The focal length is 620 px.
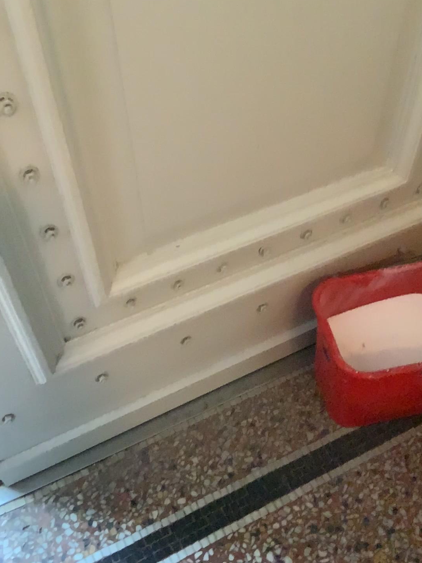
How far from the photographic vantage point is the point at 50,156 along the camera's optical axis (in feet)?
2.55

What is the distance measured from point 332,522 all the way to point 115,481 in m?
0.44

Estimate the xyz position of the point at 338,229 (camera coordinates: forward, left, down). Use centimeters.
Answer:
(120, -25, -10)

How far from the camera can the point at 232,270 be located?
1145 millimetres

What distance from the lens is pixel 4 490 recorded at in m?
1.25

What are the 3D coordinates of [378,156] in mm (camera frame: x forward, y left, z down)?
(1122, -305, -227)

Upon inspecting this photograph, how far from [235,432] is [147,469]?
7.8 inches

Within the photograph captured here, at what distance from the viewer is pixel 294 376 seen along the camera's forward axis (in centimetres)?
140

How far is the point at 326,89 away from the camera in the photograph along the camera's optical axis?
94 centimetres

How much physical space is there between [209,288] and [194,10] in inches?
20.2

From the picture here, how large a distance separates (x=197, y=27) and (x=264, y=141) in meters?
0.24

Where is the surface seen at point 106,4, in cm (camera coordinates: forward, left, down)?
(70, 12, -31)

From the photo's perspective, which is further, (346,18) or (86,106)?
(346,18)

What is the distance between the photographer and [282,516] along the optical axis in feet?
3.95

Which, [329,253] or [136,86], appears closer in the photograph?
[136,86]

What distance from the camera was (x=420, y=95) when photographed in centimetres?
102

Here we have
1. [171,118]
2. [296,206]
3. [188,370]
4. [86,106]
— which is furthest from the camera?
[188,370]

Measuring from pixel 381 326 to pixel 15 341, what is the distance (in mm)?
729

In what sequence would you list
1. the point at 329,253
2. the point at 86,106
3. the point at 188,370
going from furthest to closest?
the point at 188,370 → the point at 329,253 → the point at 86,106

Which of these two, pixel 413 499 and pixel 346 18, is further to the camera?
pixel 413 499

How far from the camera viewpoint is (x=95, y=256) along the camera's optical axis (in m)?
0.94

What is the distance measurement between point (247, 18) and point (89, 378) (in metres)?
0.69

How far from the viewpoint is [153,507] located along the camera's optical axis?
1.23 m
